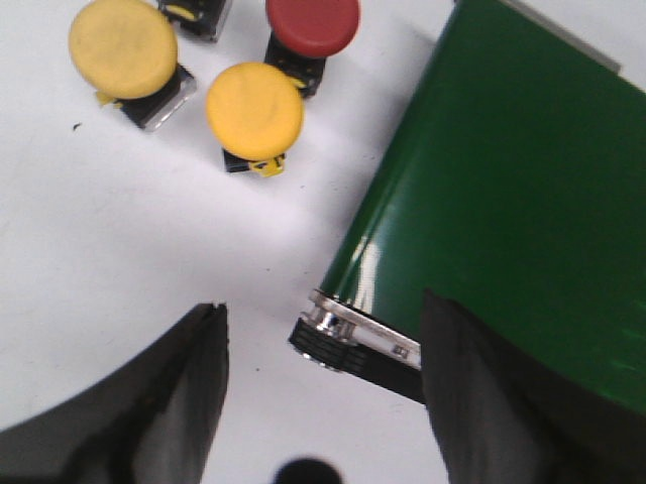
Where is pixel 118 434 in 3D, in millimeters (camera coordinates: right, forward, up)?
(-26, 64, -28)

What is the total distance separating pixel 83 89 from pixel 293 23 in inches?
4.79

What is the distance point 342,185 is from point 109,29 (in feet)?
0.446

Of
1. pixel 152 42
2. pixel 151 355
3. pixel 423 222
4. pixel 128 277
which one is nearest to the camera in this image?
pixel 151 355

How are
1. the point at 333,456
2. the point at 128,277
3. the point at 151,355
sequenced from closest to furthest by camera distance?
the point at 151,355
the point at 128,277
the point at 333,456

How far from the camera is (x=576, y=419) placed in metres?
0.068

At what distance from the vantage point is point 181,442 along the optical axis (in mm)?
87

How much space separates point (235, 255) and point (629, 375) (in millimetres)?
197

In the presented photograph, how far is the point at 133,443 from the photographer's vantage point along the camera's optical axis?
6.7cm

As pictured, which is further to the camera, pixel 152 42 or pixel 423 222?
pixel 423 222

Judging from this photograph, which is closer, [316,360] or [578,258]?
[316,360]

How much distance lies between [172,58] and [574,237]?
0.186 m

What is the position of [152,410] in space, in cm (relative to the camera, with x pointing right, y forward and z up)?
(-2.5, 7.3, -2.8)

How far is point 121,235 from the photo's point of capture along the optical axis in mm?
252

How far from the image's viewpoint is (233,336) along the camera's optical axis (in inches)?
10.35

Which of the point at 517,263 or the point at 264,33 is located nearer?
the point at 517,263

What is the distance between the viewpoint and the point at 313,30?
0.197 meters

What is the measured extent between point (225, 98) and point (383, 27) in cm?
12.8

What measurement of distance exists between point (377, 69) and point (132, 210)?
15.2 centimetres

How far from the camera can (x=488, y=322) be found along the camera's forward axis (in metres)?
0.215

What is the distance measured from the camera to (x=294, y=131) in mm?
196

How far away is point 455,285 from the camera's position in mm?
211

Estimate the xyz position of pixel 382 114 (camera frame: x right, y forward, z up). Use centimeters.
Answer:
(3.2, 27.7, 5.9)
